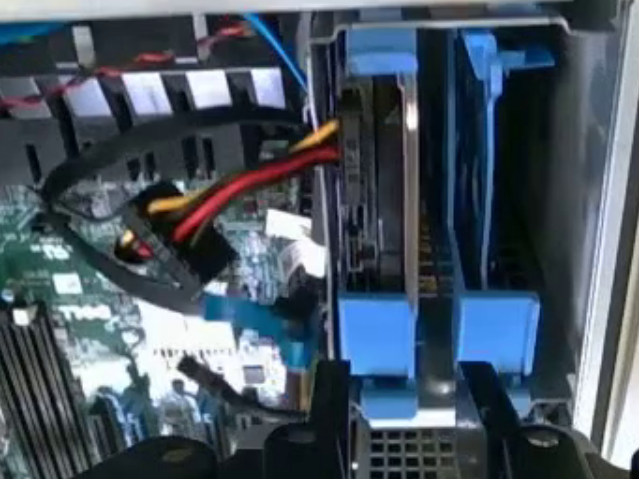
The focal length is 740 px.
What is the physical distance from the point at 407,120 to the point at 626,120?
0.052 meters

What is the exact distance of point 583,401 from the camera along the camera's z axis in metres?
0.201

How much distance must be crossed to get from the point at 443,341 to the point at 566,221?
52 millimetres

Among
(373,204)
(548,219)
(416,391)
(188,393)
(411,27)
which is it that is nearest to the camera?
(411,27)

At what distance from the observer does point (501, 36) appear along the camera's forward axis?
0.199 metres

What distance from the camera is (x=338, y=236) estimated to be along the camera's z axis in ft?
0.659

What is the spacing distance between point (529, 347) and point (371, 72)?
9.2cm

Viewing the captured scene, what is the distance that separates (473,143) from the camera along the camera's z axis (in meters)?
0.220

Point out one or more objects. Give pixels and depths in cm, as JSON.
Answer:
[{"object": "disk", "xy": [377, 328], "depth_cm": 20.8}]

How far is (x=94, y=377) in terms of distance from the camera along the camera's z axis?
1.357 ft

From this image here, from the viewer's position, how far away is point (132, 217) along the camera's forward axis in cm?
15.6

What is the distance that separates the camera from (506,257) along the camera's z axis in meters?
0.261

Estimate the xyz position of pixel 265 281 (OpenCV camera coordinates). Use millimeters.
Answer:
(-27, 20, 373)

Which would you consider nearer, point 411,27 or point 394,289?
point 411,27

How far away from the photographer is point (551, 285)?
23.4 cm

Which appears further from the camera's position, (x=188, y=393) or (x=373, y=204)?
(x=188, y=393)

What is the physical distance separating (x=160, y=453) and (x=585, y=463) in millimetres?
59

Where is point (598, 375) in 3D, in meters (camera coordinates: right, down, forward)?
(0.074, 0.036, 0.196)
